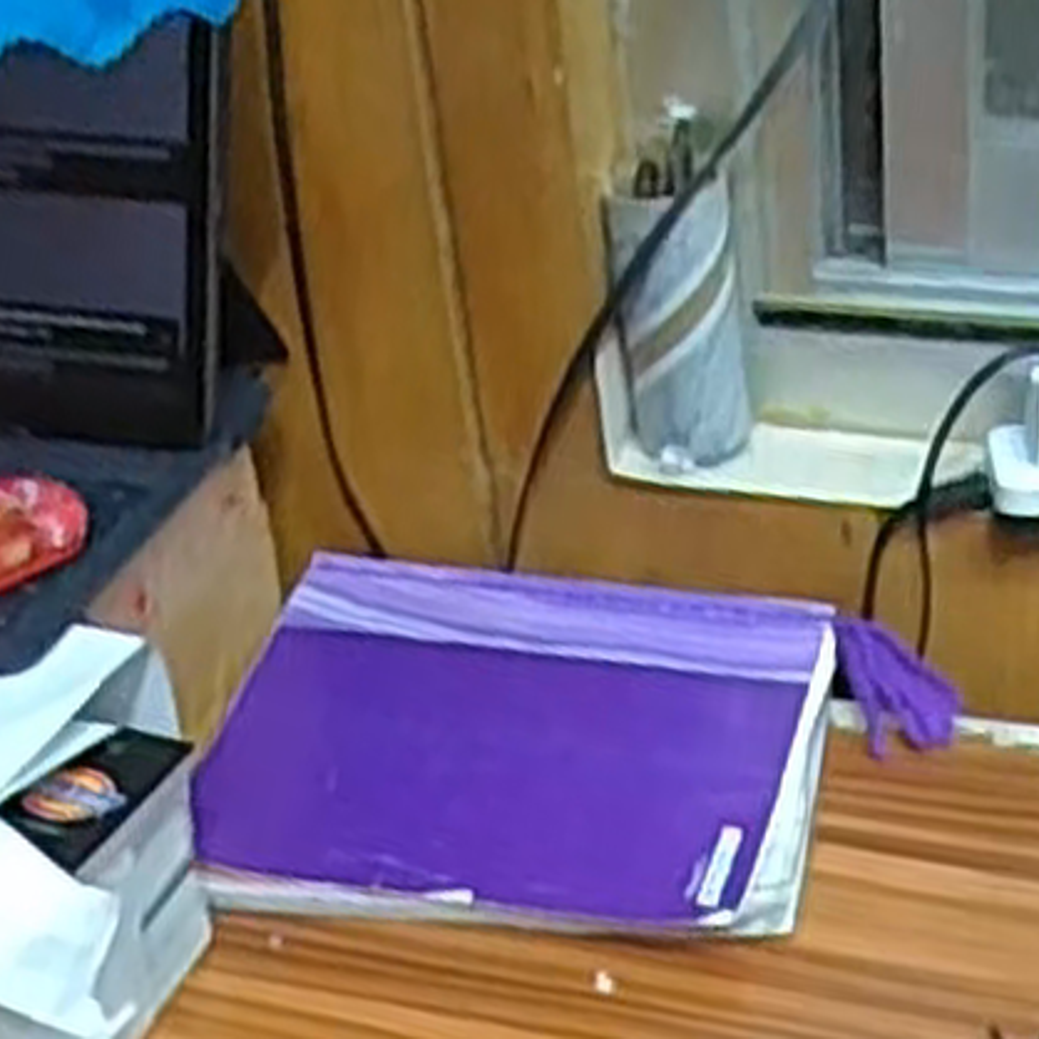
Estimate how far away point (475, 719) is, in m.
0.640
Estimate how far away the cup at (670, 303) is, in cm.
67.3
